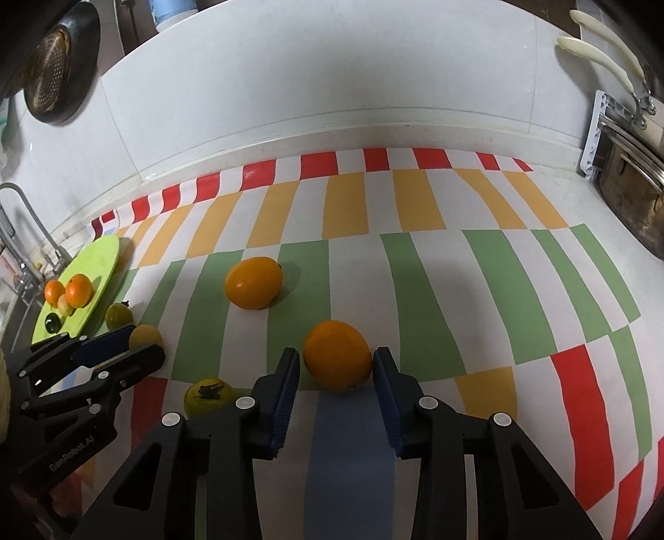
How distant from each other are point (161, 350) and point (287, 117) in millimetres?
277

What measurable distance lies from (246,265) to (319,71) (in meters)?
0.238

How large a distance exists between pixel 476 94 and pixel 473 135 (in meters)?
0.059

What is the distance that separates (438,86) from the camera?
21.8 cm

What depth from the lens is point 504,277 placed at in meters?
0.152

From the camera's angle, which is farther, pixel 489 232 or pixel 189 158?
pixel 189 158

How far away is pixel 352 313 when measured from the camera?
152 millimetres

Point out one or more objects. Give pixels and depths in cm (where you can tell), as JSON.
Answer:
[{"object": "round orange fruit", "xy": [337, 355], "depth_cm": 10.9}, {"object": "hanging metal strainer", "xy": [54, 71]}]

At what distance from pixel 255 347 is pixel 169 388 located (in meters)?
0.068

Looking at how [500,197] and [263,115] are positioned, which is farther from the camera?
[263,115]

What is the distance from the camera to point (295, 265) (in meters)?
0.183

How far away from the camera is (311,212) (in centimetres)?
22.4

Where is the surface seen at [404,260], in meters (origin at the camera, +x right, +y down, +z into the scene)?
(0.047, -0.018, 0.173)

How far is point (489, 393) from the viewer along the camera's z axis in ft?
0.354

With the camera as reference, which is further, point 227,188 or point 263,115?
point 227,188

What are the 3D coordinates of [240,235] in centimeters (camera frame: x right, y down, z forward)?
(-8.6, -4.6, 21.8)

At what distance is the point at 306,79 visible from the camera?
219mm

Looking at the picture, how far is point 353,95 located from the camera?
236mm
